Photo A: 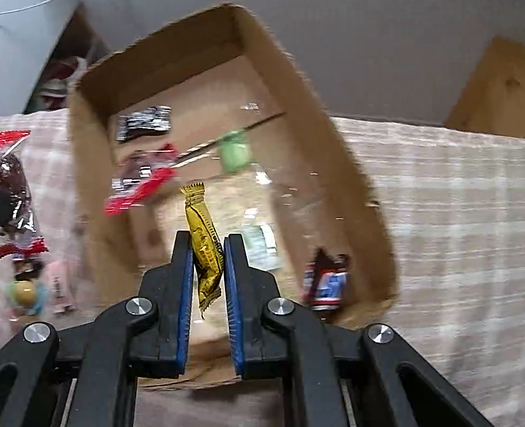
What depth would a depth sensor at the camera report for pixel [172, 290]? The distance from the camera to pixel [172, 290] is 0.089 metres.
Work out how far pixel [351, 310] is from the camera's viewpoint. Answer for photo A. The distance between the lens and pixel [351, 310] is 0.215 metres.
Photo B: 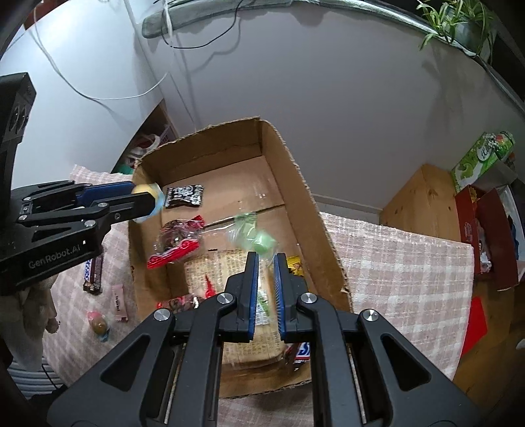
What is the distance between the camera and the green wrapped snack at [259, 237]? The green wrapped snack at [259, 237] is at a depth of 0.208 metres.
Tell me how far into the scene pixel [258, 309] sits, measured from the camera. The range from the camera to pixel [258, 309] is 0.154 metres.
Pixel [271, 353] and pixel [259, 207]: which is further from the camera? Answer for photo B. Looking at pixel [271, 353] and pixel [259, 207], the one further back is pixel [259, 207].
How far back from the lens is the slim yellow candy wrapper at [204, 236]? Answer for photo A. The distance between the lens and the slim yellow candy wrapper at [204, 236] is 0.116 metres.
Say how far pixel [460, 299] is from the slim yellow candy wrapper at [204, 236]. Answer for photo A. Measured point to point, pixel [460, 299] and the slim yellow candy wrapper at [204, 236] are 0.207 metres apart.
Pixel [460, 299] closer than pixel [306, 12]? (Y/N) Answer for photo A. Y
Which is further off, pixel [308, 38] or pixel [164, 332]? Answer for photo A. From the camera's viewpoint, the farther of pixel [308, 38] and pixel [164, 332] is pixel [308, 38].
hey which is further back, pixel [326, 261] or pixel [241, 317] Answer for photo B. Of pixel [326, 261] and pixel [241, 317], the more remote from the camera is pixel [326, 261].
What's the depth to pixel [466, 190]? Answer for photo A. Pixel [466, 190] lies at roughly 0.231 metres from the camera.
